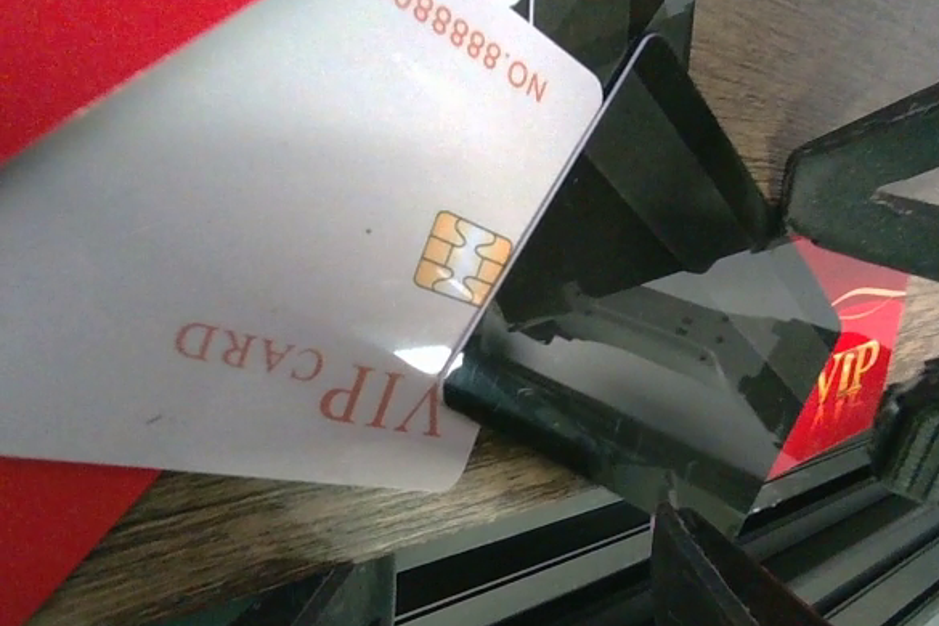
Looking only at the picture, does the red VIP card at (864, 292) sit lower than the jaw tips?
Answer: No.
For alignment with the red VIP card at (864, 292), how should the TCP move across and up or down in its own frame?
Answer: Move the gripper 7.4 cm right and 2.0 cm up.
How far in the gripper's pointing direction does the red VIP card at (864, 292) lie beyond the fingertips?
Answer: Roughly 5.3 cm.
